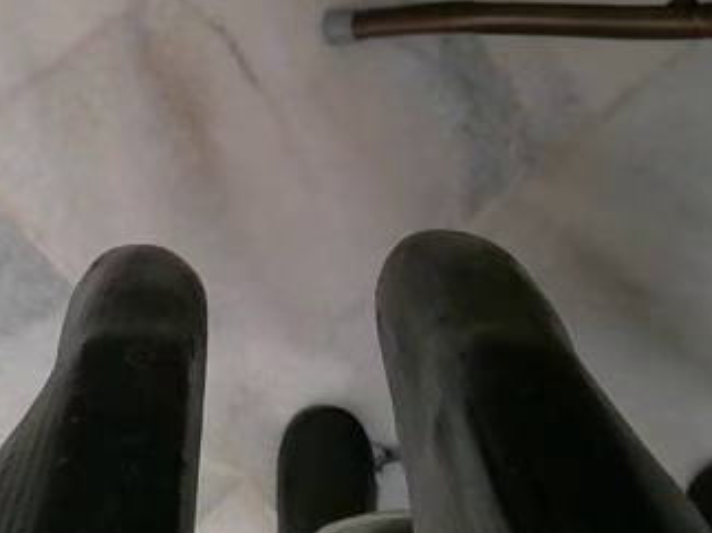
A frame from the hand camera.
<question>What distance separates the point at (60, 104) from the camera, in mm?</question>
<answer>About 618 millimeters.</answer>
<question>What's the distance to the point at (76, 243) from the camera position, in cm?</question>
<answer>About 61.5 centimeters.</answer>
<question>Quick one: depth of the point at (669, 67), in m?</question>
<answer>About 0.725 meters.</answer>
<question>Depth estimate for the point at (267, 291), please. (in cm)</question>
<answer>About 64.4 centimeters.</answer>
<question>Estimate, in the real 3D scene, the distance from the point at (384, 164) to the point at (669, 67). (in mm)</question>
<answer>About 238 millimeters.</answer>
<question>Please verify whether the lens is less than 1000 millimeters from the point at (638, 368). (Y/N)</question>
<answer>Y.</answer>
